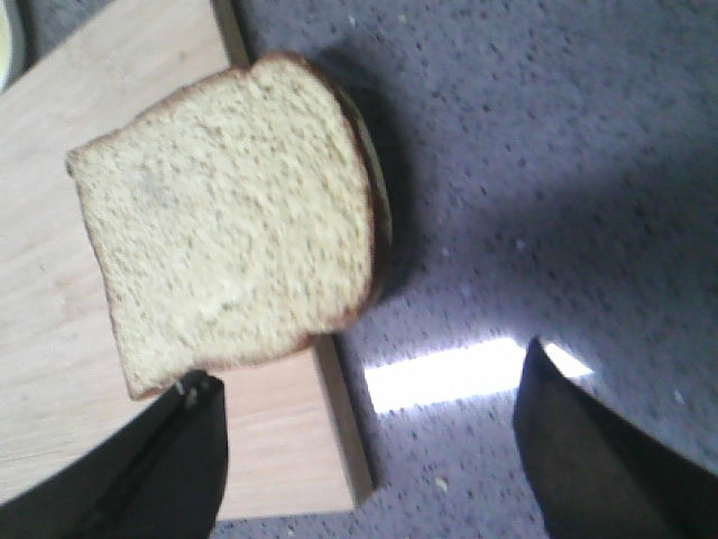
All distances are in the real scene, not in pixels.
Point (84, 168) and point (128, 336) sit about 80 mm from each other.
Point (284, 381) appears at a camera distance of 234 mm.
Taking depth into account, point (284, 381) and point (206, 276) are 54 mm apart.
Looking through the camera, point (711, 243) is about 174 mm away.
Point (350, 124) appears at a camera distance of 196 mm.
